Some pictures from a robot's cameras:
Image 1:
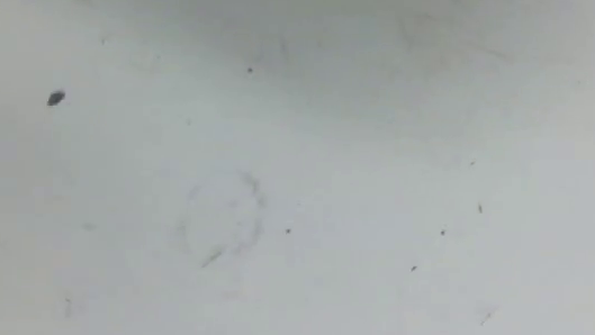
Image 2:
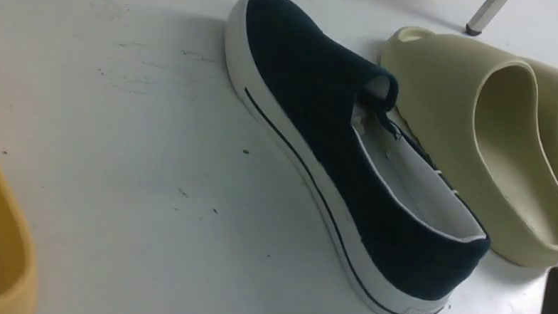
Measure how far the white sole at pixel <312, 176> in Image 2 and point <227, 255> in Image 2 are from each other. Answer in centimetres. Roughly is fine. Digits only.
8
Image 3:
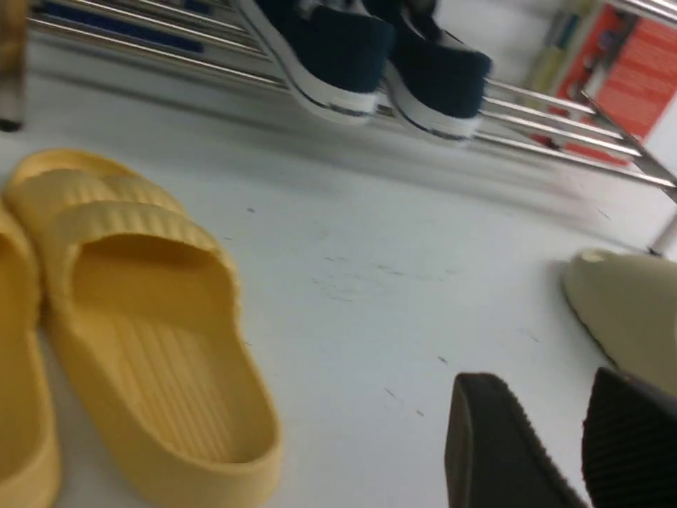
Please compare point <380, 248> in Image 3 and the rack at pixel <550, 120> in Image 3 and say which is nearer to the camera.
point <380, 248> in Image 3
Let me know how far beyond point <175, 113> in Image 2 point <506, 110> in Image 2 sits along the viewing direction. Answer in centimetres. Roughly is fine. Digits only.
10
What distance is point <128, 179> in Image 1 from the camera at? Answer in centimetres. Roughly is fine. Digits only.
26
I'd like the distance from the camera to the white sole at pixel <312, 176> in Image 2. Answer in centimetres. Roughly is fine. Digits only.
40
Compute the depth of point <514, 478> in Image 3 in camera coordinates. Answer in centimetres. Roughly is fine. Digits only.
9
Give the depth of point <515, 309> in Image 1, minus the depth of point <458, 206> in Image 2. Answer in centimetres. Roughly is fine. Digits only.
-13
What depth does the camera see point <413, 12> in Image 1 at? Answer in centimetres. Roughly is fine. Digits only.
26
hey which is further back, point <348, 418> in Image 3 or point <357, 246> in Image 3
point <357, 246> in Image 3
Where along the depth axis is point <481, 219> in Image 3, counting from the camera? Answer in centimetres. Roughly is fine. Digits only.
62
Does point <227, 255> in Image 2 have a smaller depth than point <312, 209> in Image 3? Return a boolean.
true
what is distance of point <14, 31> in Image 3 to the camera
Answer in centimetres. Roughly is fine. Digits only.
41
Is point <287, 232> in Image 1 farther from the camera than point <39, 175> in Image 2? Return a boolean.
false
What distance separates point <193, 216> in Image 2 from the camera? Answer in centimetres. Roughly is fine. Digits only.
36
